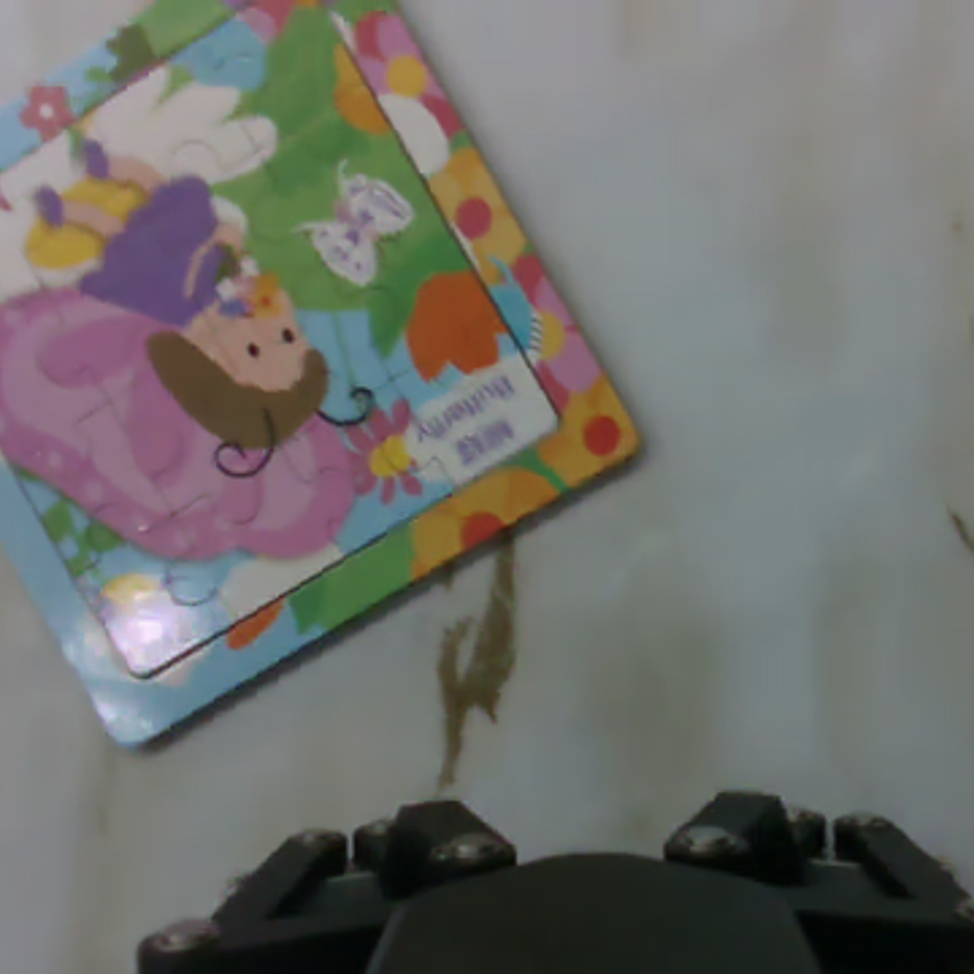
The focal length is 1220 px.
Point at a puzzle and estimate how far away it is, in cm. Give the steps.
Location: (228, 323)
Edges: (79, 62), (382, 596)
Apparent size = √((382 - 79)² + (596 - 62)²) = 614 px
Physical size ≈ 14.4 cm
Distance from the camera = focal length · physical size / apparent size = 1220 · 14.4 / 614 = 28.6 cm
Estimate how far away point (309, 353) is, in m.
0.285
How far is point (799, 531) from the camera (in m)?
0.276
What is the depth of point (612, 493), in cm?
28.2
